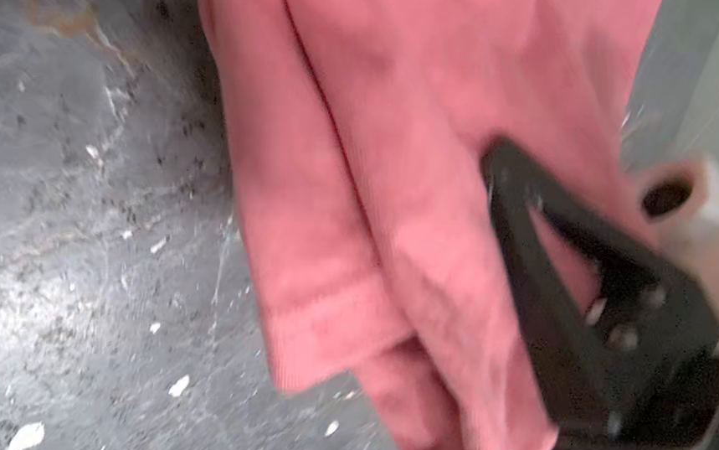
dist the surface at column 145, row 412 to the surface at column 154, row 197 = 7.0 centimetres.
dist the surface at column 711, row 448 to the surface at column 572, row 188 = 7.9 centimetres.
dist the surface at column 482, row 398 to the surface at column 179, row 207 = 9.3 centimetres.
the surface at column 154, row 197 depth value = 14.5 centimetres.
